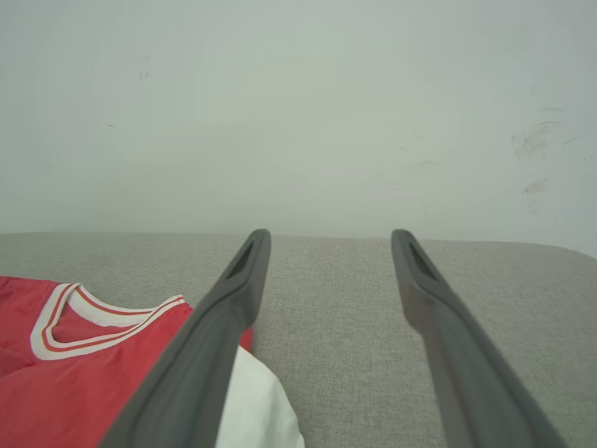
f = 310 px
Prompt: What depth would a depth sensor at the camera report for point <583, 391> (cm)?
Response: 20.3

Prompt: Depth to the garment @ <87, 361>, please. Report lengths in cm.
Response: 24.1

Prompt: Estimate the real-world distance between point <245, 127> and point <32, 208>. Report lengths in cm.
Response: 62.6

